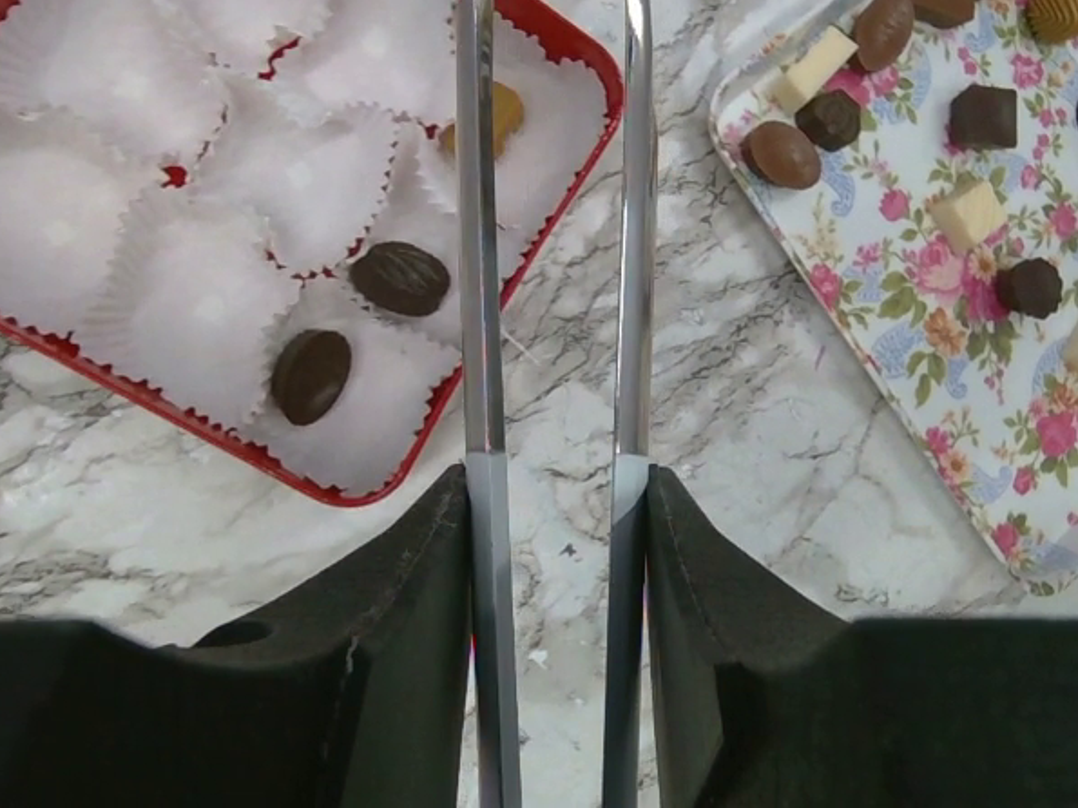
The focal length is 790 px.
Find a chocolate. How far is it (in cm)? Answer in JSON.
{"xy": [312, 368], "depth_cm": 28.5}
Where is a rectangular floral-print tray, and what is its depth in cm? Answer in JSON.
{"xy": [1053, 450], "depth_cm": 39.5}
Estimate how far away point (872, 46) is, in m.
0.34
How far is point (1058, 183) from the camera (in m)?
0.39
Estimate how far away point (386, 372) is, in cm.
30.9
